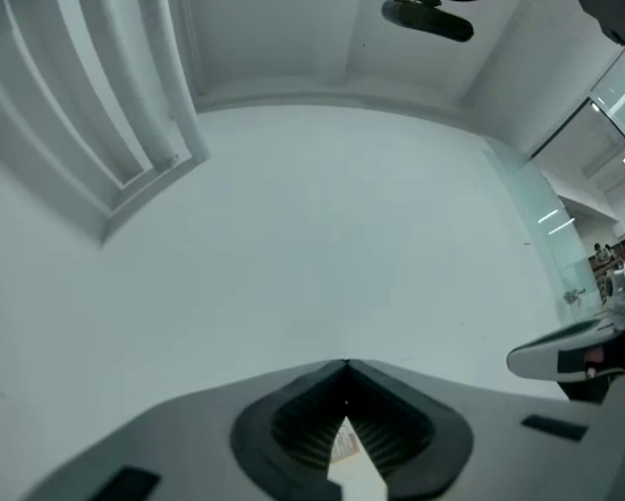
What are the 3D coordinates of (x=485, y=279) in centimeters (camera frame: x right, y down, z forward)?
(66.4, 10.5, 59.4)

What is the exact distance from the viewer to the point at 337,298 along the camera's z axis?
58.0 centimetres

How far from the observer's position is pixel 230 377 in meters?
0.489

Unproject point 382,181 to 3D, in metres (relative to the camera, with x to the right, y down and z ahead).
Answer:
(0.277, -0.284, 0.757)

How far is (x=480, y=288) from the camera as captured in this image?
22.84 inches

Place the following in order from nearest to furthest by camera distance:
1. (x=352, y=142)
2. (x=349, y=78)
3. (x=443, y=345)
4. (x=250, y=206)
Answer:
1. (x=443, y=345)
2. (x=250, y=206)
3. (x=352, y=142)
4. (x=349, y=78)

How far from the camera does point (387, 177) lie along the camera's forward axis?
766mm

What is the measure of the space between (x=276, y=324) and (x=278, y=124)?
2.867 ft

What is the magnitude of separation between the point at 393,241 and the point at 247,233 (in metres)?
0.492

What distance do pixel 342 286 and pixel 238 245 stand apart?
35.8cm

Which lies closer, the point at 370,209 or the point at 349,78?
the point at 370,209

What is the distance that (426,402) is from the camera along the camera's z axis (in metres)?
0.054

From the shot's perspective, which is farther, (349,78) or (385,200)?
(349,78)

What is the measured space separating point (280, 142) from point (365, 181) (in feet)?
1.344

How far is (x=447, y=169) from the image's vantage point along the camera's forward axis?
32.06 inches

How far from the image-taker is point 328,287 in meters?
0.593

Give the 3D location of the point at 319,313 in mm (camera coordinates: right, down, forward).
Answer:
(17, 185, 564)

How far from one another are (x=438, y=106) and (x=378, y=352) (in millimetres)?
1901

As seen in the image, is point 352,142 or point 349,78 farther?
point 349,78

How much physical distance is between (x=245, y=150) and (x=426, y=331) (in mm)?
978

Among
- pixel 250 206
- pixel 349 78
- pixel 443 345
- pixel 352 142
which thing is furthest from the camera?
pixel 349 78

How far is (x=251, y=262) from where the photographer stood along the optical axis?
62.0 cm

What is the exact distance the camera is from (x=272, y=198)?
709 mm
